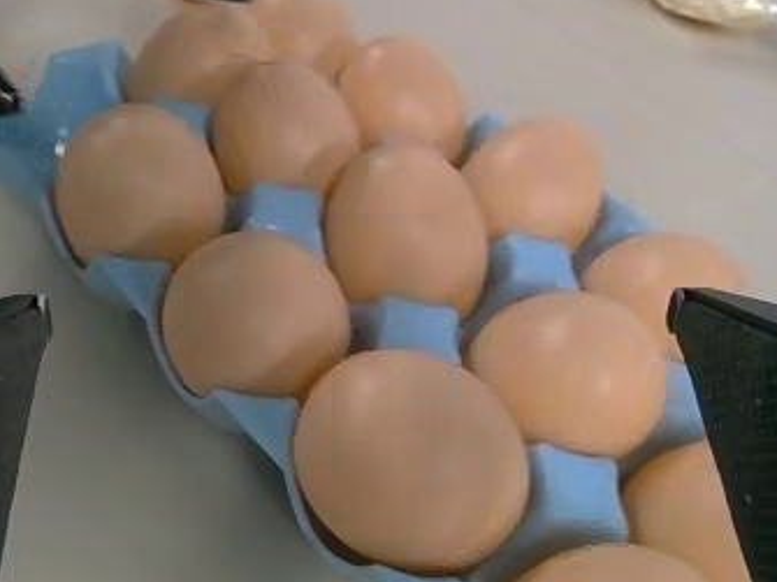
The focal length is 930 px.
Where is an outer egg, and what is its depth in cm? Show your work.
Location: (138, 191)
Edge pixels: (57, 181), (221, 185)
Span in pixels = sqrt((221 - 57)^2 + (185 - 181)^2) = 164 px
Physical span: about 3.9 cm
Depth = focal length * physical span / span in pixels = 930 * 3.9 / 164 = 22.1 cm
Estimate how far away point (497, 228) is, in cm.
24.9
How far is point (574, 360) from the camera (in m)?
0.202
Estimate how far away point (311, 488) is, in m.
0.174
